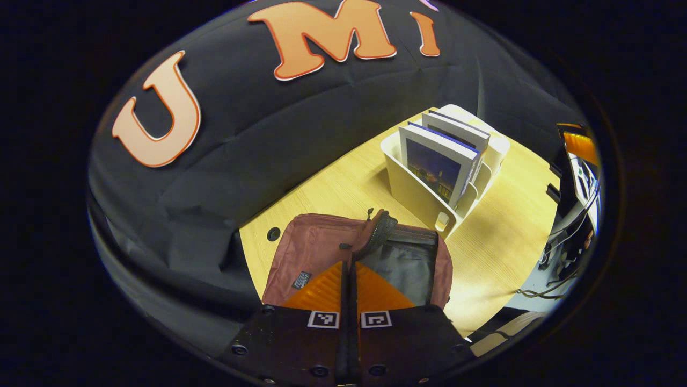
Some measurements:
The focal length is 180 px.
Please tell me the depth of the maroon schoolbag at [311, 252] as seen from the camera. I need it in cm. 38.1 centimetres
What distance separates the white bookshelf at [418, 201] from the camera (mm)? 388 millimetres
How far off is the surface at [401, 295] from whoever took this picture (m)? 0.089 metres
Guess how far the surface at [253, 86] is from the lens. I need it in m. 0.272 metres
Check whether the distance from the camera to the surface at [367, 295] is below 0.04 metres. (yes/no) no
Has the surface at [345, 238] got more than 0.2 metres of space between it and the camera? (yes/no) yes
